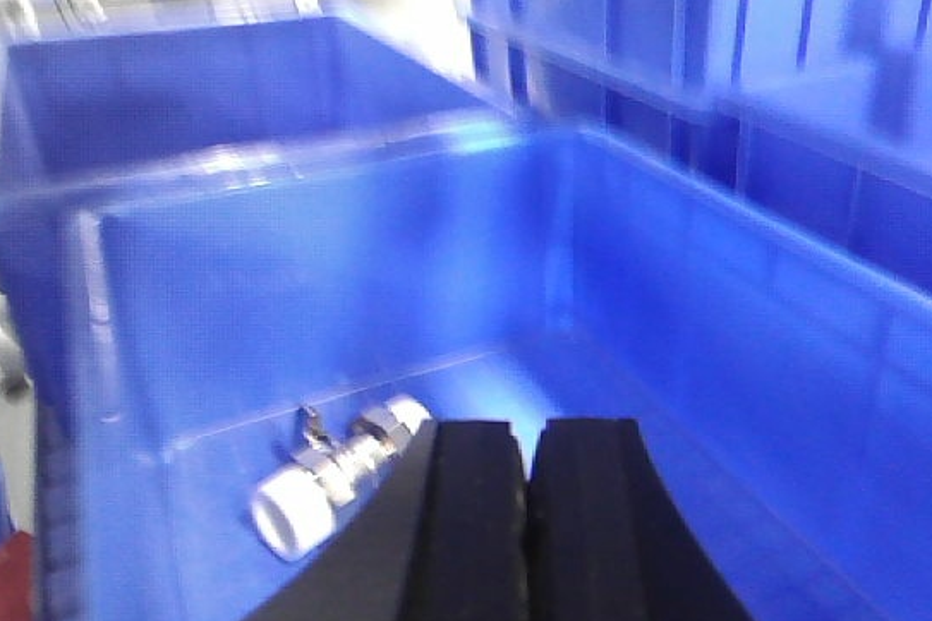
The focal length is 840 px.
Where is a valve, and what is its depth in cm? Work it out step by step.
Pixel: (335, 474)
Edges: (262, 539), (375, 407)
Span in pixels = √((375 - 262)² + (539 - 407)²) = 174 px
Real span ≈ 9.1 cm
Depth = focal length × real span / span in pixels = 840 × 9.1 / 174 = 43.9 cm
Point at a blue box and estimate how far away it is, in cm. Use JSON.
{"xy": [876, 323], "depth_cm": 36.9}
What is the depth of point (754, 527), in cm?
44.1
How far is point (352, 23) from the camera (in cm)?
88.8
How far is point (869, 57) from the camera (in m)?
0.703
